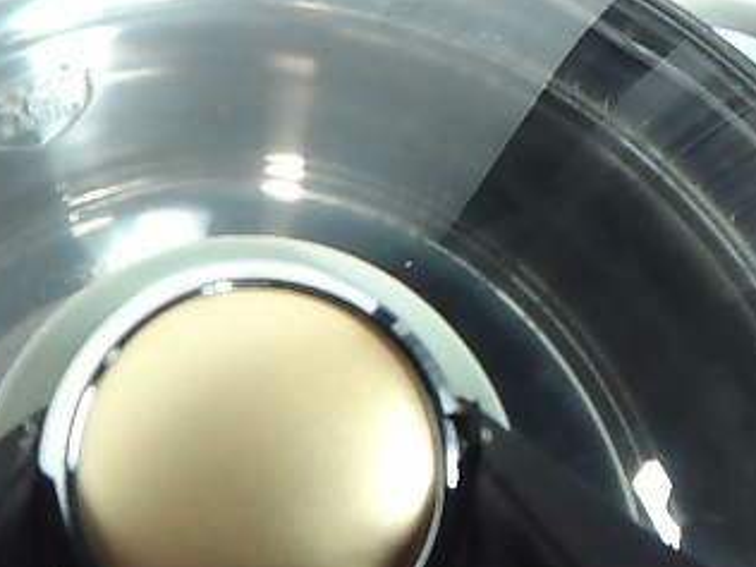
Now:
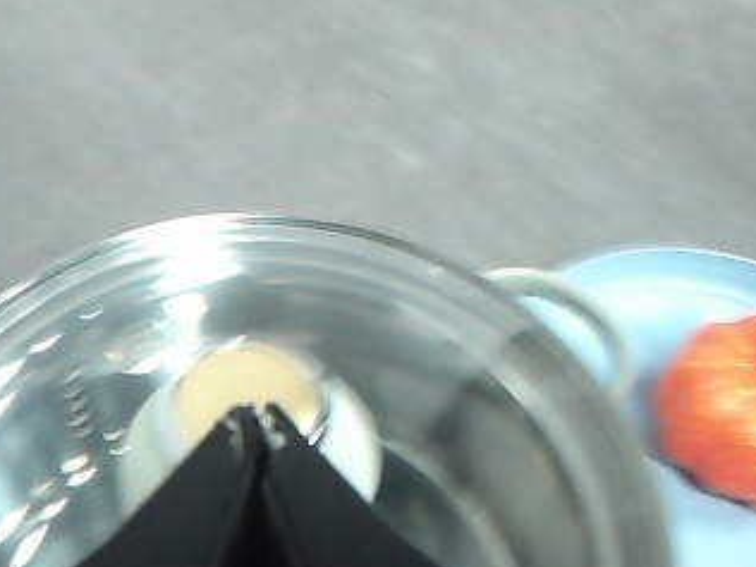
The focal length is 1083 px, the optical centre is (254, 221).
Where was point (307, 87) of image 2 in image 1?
out of view
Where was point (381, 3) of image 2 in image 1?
out of view
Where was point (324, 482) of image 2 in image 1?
on the gripper
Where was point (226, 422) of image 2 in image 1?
on the gripper
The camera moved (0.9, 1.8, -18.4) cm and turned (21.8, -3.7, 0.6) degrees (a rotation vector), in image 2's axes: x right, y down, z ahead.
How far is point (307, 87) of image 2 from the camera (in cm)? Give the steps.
Same point in image 1: out of view, so can't triangulate
Estimated depth ~ 66.4 cm
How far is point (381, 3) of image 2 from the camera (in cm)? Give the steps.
Same point in image 1: out of view, so can't triangulate
Estimated depth ~ 71.9 cm
